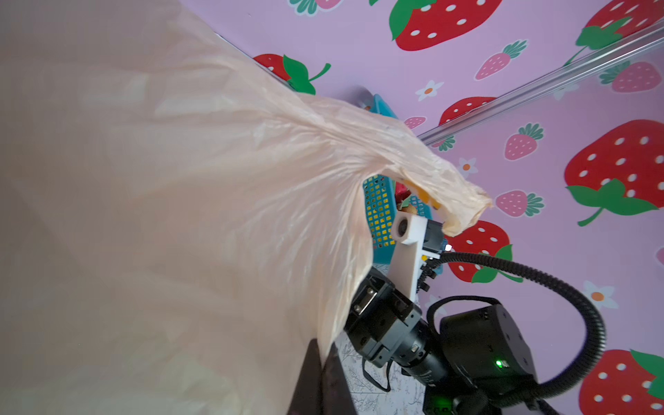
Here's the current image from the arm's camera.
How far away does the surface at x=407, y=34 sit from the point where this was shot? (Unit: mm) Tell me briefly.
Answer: Depth: 410 mm.
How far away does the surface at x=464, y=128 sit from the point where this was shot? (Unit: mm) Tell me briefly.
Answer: Depth: 690 mm.
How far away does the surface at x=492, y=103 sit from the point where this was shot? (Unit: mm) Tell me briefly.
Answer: Depth: 639 mm.
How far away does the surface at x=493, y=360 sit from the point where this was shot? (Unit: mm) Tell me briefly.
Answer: Depth: 201 mm.
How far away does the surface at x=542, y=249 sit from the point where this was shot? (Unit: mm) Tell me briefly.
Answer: Depth: 574 mm.
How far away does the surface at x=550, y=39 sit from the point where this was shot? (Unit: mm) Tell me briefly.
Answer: Depth: 475 mm.
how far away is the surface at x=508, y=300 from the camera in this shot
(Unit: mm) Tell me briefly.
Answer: The depth is 608 mm.
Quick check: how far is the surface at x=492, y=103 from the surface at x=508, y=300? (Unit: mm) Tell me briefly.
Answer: Estimated: 501 mm.
